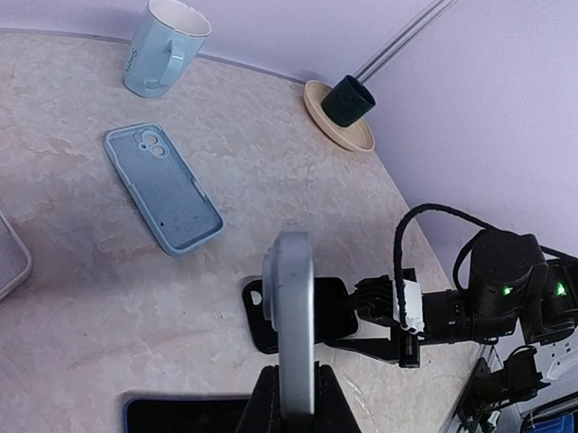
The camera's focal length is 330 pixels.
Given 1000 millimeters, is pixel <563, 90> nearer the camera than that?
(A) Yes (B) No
A
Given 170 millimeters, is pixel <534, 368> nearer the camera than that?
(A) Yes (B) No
B
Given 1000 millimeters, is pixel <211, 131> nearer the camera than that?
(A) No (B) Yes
B
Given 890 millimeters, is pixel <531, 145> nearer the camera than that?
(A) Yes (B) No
A
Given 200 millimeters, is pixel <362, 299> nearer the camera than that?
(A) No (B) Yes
A
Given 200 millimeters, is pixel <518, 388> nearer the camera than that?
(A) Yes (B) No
B
